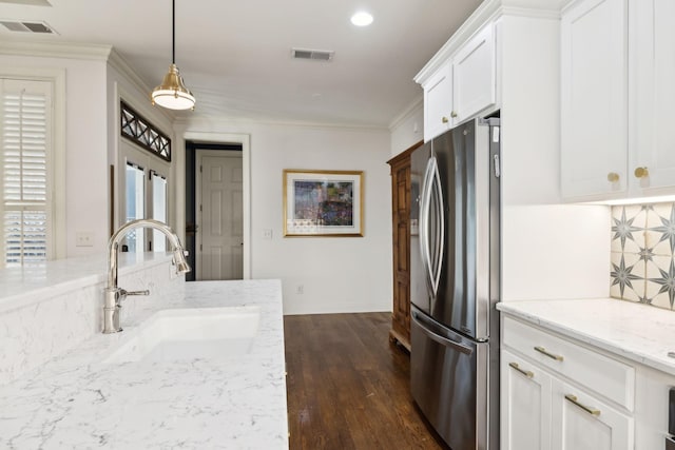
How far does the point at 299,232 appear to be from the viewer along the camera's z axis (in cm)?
481

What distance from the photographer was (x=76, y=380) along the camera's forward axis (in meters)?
0.82

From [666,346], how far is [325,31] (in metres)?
2.43

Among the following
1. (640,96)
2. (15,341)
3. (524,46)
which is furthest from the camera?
(524,46)

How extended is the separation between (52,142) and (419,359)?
9.72 ft

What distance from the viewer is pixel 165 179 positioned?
13.8 ft

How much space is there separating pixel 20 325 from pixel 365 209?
429 cm

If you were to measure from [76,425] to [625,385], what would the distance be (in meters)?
1.42

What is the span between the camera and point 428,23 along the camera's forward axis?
2.44 metres

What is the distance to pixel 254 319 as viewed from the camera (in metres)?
1.54

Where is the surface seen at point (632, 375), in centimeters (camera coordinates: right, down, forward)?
(88, 45, 113)

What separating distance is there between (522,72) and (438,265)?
103 cm

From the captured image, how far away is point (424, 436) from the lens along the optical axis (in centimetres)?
212

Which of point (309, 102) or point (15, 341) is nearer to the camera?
point (15, 341)

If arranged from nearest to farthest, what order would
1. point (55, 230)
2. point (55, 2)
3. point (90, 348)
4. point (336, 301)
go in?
1. point (90, 348)
2. point (55, 2)
3. point (55, 230)
4. point (336, 301)

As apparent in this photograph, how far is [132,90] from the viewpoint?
328cm

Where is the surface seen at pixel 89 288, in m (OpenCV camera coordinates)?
(-0.74, 0.19, 1.13)

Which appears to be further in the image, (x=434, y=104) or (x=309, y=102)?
(x=309, y=102)

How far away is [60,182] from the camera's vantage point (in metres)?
2.73

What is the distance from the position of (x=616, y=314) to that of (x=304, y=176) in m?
3.76

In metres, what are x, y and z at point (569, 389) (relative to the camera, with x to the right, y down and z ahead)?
(0.83, 0.59, 1.35)

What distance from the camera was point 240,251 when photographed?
591 centimetres

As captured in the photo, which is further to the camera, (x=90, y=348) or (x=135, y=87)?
(x=135, y=87)
